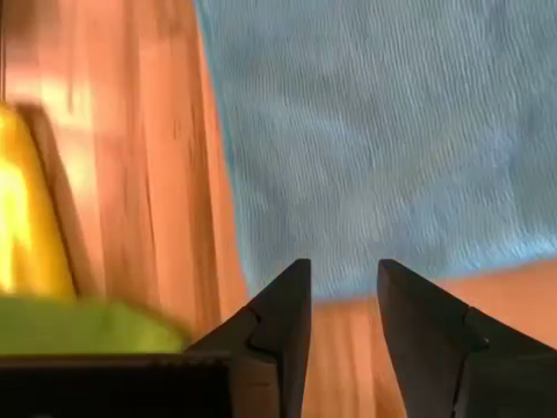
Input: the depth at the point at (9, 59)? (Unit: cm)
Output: 29.0 cm
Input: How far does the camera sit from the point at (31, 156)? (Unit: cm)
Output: 27.3 cm
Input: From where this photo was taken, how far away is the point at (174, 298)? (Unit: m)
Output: 0.234 m
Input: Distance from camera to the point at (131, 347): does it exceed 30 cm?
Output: no
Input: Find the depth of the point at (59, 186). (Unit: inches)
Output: 10.7 in
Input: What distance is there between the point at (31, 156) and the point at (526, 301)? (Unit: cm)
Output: 31.1 cm
